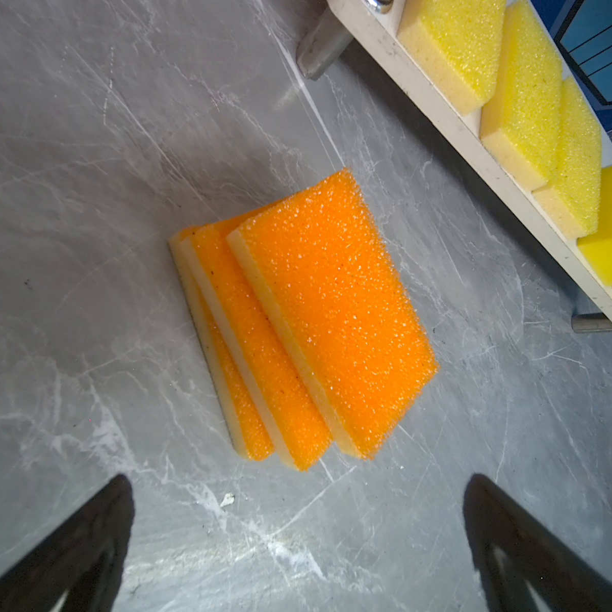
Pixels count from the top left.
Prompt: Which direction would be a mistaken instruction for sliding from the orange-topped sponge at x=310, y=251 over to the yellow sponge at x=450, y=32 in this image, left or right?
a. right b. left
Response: b. left

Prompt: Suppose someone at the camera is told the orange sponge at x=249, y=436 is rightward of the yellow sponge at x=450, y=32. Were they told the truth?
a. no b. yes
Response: a. no

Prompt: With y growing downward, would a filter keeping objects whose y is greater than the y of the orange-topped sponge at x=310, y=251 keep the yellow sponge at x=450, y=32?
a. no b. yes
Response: a. no

